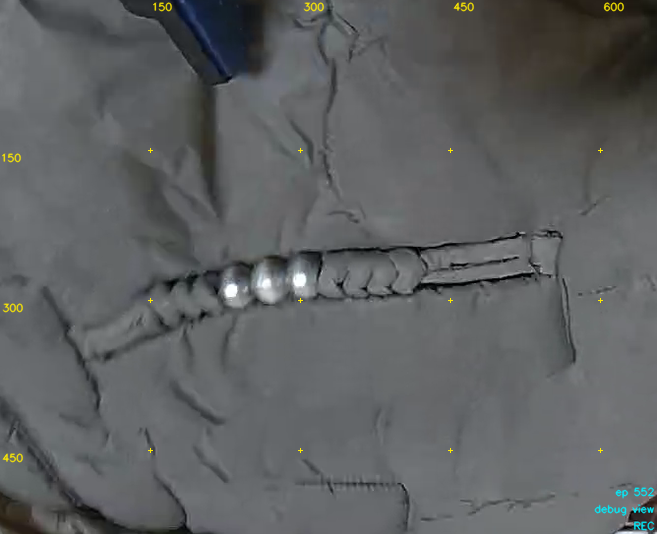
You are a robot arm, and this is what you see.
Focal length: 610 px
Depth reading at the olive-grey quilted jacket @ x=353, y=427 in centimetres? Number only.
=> 18.3
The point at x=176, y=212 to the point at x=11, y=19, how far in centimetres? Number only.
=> 5.7
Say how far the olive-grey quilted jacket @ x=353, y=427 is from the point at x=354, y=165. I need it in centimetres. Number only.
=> 9.1
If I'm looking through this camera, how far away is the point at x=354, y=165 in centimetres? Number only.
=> 12.6
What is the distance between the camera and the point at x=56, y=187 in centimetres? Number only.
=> 13.0
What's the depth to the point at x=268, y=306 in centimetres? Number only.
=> 15.3
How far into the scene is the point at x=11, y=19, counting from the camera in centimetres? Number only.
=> 10.1
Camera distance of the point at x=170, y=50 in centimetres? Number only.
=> 11.0
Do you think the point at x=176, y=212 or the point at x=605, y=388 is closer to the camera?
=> point at x=176, y=212
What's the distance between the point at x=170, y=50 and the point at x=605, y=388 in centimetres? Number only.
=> 14.1
